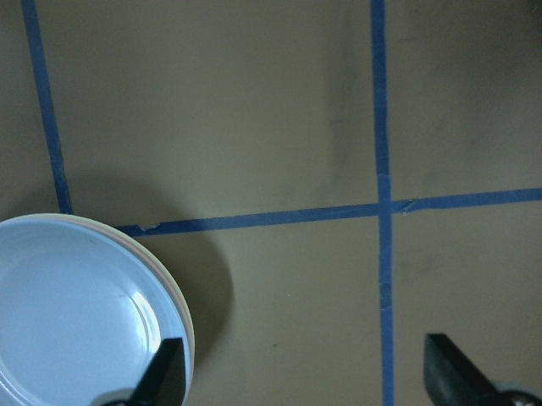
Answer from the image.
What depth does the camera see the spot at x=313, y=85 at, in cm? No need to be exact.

29 centimetres

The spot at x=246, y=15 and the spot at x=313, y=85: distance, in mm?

68 millimetres

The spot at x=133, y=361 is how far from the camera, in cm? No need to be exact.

32 centimetres

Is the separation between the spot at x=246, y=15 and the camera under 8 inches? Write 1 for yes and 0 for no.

0

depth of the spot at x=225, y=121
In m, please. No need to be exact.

0.29 metres

